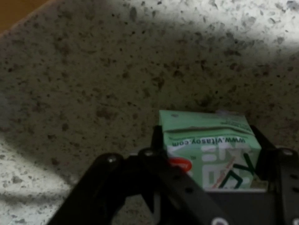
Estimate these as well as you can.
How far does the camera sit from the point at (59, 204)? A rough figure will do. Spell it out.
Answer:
twenty-three centimetres
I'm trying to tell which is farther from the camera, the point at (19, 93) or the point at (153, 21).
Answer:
the point at (19, 93)
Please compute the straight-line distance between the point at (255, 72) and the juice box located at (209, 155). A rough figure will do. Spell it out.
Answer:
seven centimetres
